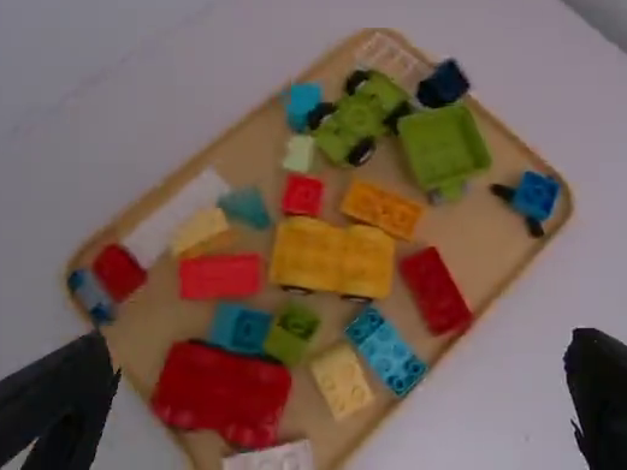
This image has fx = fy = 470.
1. Am I right that the orange-yellow brick is wider than 5 centimeters?
no
2. What's the physical length of the orange-yellow brick?
approx. 6.5 centimeters
3. Tell me how far into the scene the green wheeled chassis sits, measured from the camera.
approx. 41.7 centimeters
